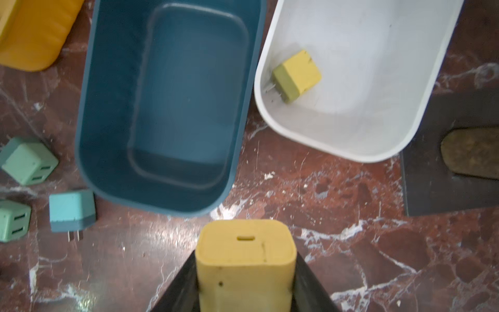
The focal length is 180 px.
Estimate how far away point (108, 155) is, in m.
0.208
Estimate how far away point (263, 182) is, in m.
0.239
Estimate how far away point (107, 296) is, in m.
0.251
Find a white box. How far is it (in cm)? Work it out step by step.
Pixel: (404, 107)
Edge pixels: (267, 34), (432, 88)
Size in the image = sqrt((432 - 267)^2 + (88 - 34)^2) = 174 px
True size ≈ 16.3 cm
Distance = focal length * true size / size in the image = 180 * 16.3 / 174 = 16.9 cm
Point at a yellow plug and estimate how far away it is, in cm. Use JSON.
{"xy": [244, 242], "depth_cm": 7.8}
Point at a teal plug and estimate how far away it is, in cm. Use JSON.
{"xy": [71, 210], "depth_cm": 22.0}
